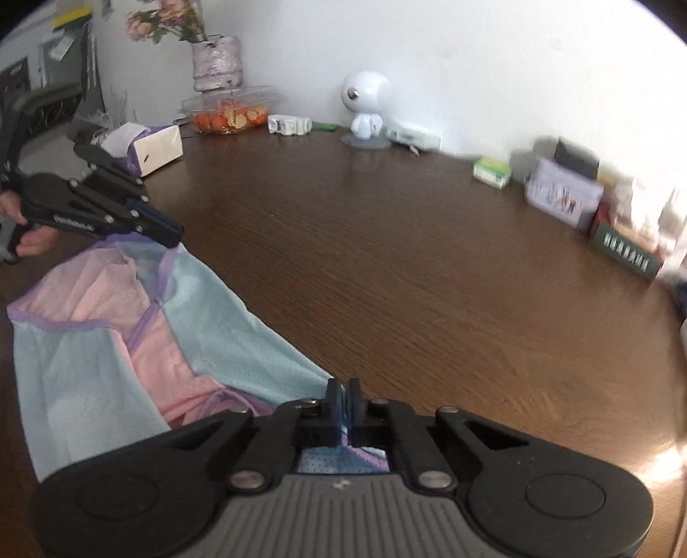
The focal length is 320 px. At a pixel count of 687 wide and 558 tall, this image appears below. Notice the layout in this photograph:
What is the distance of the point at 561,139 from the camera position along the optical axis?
318 mm

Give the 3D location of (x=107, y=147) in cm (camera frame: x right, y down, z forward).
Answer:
(-41.0, -28.9, 39.8)

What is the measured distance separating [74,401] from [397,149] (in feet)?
1.708

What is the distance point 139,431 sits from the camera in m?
0.141

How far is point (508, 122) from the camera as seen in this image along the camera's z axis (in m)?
0.372

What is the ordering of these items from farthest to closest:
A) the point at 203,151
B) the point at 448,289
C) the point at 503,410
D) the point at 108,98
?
1. the point at 108,98
2. the point at 203,151
3. the point at 448,289
4. the point at 503,410

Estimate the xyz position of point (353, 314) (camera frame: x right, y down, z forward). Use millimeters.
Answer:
(9, 2, 214)

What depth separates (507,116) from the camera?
1.205 feet

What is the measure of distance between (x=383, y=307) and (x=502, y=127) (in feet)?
1.276

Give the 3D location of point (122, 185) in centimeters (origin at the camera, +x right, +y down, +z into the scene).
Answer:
(-19.0, -11.1, 21.7)

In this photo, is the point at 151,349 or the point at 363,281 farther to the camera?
the point at 363,281

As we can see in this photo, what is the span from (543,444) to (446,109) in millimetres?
528

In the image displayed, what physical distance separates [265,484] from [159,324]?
186 millimetres

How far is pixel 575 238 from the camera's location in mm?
300

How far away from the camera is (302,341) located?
7.84 inches

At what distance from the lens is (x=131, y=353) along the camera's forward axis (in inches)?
7.23

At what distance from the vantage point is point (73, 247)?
0.295m

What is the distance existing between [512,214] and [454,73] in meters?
0.267

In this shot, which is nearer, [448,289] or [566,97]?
[448,289]

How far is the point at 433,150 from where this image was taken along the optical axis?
46.7cm

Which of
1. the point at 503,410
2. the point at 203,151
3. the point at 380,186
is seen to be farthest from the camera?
the point at 203,151

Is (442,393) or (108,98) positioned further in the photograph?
(108,98)

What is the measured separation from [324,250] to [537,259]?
20.4cm
